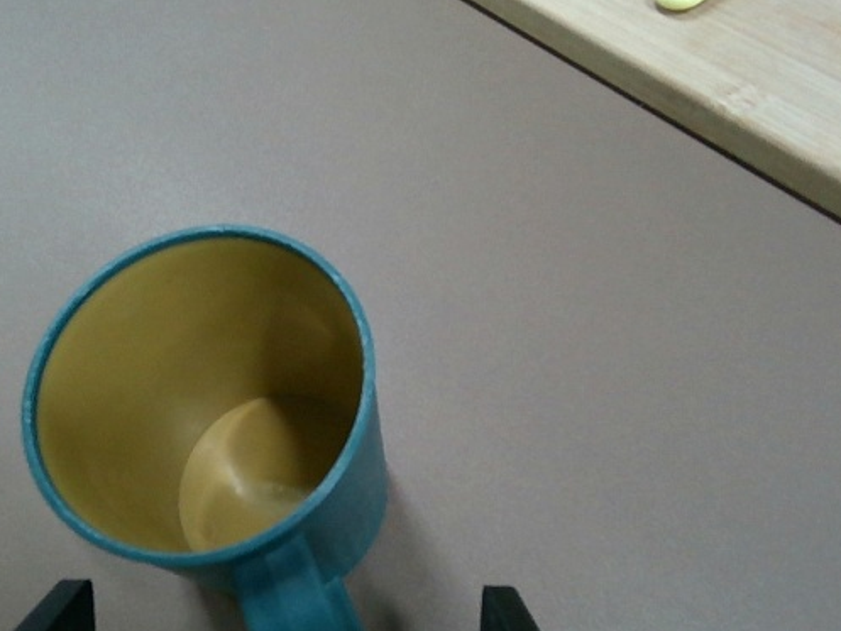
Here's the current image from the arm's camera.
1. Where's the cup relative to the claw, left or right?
Left.
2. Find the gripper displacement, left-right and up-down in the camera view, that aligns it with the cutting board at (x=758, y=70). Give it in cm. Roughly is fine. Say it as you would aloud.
Right: nineteen centimetres and up: eighteen centimetres.
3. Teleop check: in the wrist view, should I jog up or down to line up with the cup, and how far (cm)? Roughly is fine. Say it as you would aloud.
Up: three centimetres.
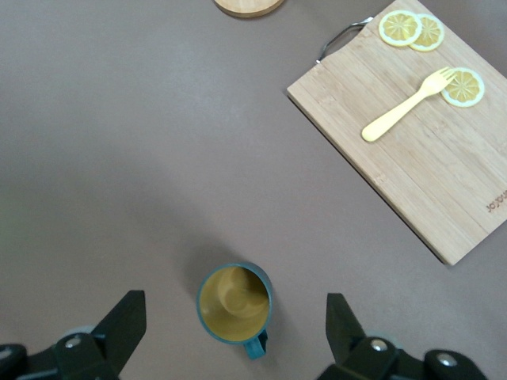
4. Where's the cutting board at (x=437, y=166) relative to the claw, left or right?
Right.
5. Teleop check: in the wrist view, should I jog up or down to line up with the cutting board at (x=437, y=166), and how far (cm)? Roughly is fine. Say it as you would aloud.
Up: eight centimetres.
